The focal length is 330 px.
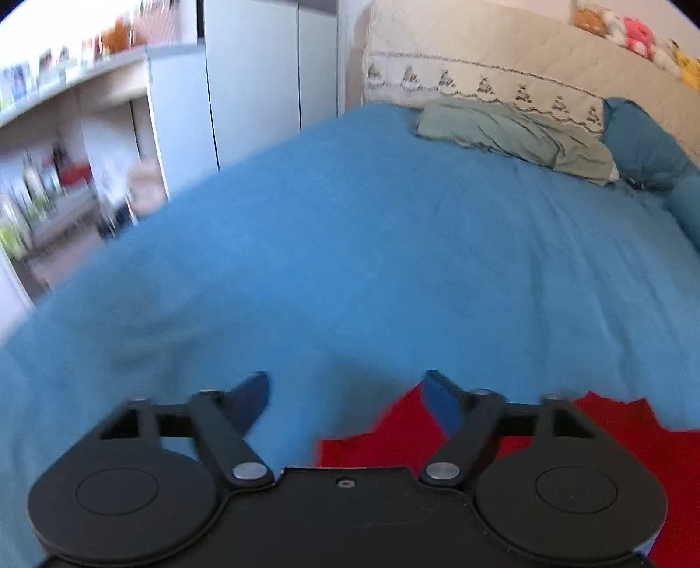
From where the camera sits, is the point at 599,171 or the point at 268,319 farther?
the point at 599,171

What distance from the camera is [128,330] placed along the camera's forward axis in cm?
26.6

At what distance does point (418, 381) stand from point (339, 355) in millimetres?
68

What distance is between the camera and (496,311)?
0.995ft

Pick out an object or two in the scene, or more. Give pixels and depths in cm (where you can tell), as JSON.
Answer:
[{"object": "cream headboard", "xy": [503, 60], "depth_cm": 85.9}, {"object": "grey-green pillow", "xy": [517, 133], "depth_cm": 72.7}, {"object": "dark blue pillow", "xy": [638, 144]}, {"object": "blue bedsheet", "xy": [373, 244], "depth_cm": 38.7}, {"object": "red garment", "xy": [375, 441], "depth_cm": 20.5}, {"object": "wardrobe", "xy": [261, 79], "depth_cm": 81.0}]

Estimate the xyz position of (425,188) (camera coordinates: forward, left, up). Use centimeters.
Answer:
(52.6, -14.2, 20.0)

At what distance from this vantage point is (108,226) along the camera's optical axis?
76.9 cm

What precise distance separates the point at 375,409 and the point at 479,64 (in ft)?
4.275

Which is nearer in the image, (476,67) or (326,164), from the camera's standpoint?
(326,164)

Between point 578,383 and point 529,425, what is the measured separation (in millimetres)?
221

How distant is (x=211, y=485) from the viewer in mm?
53

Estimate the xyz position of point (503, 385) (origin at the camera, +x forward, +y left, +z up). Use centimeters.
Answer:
(23.8, -13.2, -6.8)

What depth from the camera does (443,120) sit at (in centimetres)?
79.8

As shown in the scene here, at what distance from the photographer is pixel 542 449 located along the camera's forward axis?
61mm

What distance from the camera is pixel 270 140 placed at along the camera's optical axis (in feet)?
3.181

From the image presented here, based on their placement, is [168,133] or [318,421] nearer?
[318,421]

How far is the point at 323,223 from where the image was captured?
42.0cm

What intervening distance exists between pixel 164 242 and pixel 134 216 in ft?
1.672
